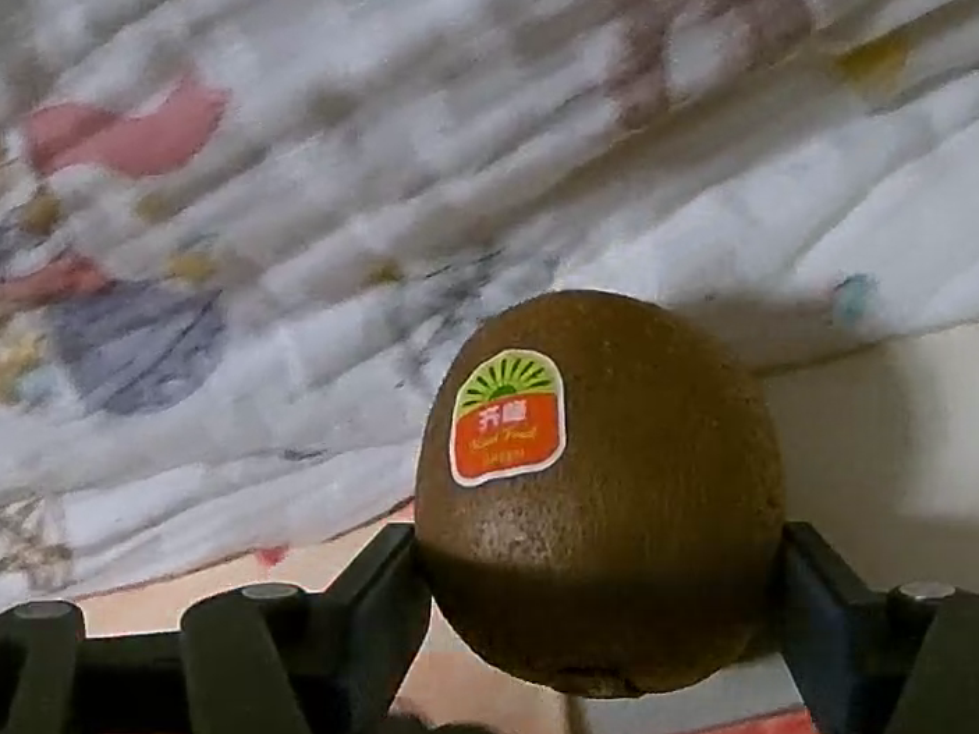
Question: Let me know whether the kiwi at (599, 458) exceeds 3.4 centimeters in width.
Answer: yes

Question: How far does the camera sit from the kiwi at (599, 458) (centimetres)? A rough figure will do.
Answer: 13 centimeters

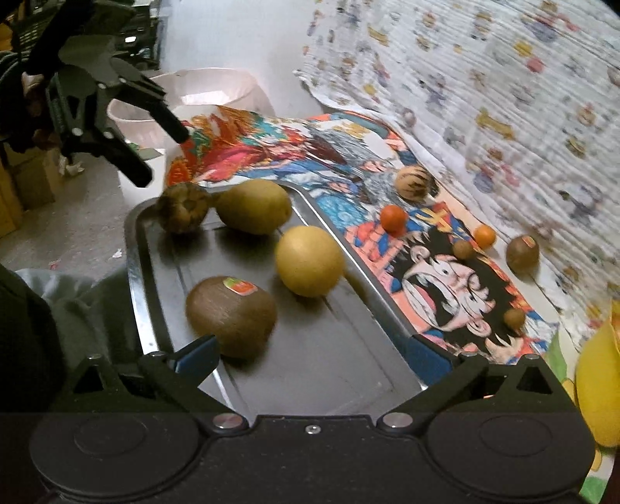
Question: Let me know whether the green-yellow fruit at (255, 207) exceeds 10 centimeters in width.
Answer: no

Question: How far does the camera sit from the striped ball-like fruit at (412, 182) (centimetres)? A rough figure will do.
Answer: 37 centimeters

